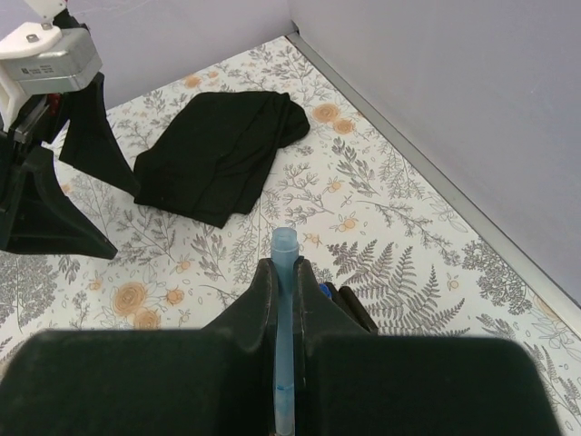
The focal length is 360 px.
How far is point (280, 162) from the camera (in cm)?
47.5
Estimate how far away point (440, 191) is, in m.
0.421
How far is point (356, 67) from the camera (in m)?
0.529
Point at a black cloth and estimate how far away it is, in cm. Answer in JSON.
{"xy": [204, 172], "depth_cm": 46.3}
